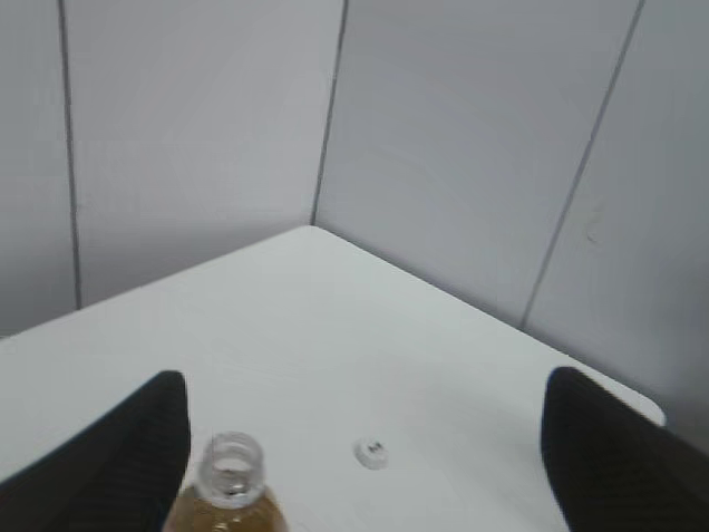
What is the depth value of the cap at <374, 451>? -> Around 529 mm
How much distance separates the camera from the spot at <178, 58>? -> Around 645 mm
So how far away from us is the spot at <157, 191> in this picture? -> Around 713 mm
Roughly how far is the cap at <374, 451> from the spot at <414, 309> in the actual scene? -> Around 284 mm
